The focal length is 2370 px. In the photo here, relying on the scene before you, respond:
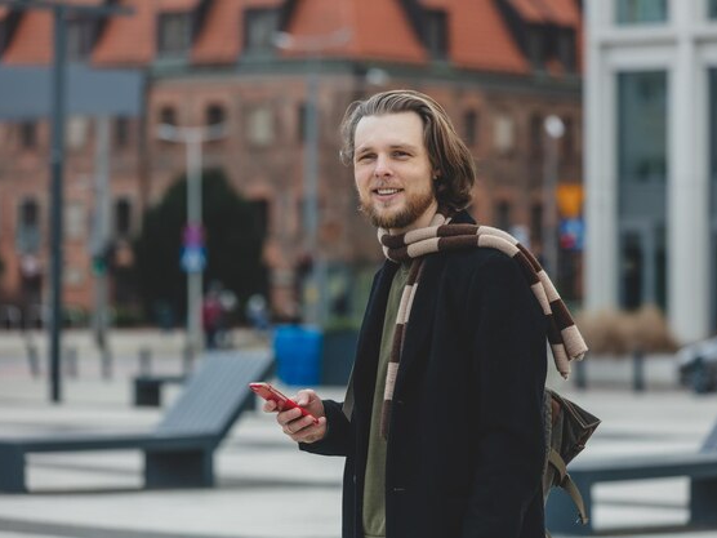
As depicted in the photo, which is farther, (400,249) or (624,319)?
(624,319)

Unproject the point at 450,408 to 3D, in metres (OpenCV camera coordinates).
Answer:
(0.21, 0.32, 5.42)

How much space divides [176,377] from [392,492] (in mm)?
25285

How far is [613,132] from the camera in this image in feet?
156

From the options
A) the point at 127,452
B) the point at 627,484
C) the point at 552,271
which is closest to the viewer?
the point at 627,484

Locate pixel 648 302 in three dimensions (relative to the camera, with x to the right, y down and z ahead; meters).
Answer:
(5.77, 0.67, 47.18)

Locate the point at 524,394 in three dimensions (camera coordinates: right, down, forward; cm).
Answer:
(38, 28, 538)

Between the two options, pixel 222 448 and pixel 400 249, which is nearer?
pixel 400 249

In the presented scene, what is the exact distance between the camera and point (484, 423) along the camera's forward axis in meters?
5.38

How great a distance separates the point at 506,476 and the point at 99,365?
47.9 metres

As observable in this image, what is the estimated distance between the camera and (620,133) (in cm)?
4756

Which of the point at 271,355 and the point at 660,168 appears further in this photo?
the point at 660,168

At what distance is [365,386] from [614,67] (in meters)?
41.9

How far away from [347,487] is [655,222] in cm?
4226

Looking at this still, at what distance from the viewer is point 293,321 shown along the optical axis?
2006 inches

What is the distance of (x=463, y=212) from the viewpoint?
5.67 meters

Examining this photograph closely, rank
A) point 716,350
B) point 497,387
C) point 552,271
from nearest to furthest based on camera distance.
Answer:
point 497,387 < point 716,350 < point 552,271

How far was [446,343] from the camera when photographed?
5.43m

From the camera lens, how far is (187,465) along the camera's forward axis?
1703 centimetres

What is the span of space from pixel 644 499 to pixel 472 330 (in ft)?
35.9

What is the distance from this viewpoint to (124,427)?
81.5 ft

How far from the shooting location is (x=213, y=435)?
16.8m

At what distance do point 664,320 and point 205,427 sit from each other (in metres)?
25.6
